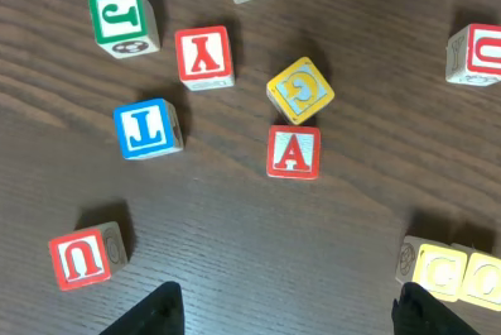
[request] Lateral avoidance of the red-lettered cube located at <203, 46>: which direction should the gripper move?
[reply] right
[request] I need the red-lettered cube located at <203, 46> at the yellow-topped cube located at <299, 90>. Do I move it left or right in the picture?
[reply] right
[request] Avoiding the red-lettered cube located at <203, 46>: gripper up or down in frame?
[reply] down
